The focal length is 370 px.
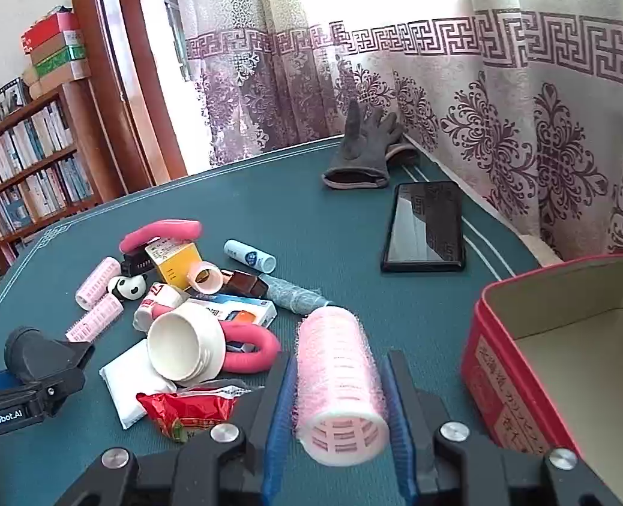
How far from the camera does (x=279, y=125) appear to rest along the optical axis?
71.8cm

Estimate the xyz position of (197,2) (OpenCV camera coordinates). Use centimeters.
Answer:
(-23.5, -49.7, 58.2)

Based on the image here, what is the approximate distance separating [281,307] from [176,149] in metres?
2.508

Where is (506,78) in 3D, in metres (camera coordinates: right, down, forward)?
(0.153, -0.142, 0.241)

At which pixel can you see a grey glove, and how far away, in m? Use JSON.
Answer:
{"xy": [363, 153], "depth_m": 0.499}

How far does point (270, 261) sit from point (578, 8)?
1.200ft

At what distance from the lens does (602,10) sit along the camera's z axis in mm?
159

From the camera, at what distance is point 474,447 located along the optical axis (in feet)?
0.223

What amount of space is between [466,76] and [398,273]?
27.3 centimetres

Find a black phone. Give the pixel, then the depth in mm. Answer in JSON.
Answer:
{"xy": [422, 229], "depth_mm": 356}

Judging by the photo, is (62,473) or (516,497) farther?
(62,473)

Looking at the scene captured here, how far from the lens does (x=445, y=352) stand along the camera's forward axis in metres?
0.241

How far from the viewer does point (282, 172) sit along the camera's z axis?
57.8 centimetres

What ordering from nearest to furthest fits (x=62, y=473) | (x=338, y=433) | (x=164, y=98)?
(x=338, y=433) → (x=62, y=473) → (x=164, y=98)

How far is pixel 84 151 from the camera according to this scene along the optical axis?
4.192 feet

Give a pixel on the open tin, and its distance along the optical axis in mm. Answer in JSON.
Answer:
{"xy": [501, 355], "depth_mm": 157}

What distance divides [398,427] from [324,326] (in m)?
0.060

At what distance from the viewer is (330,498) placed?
0.174m

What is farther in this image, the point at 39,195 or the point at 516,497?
the point at 39,195

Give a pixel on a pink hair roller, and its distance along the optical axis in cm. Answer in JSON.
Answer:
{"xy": [338, 381], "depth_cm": 10.4}

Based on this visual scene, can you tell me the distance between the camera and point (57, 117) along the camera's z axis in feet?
3.999
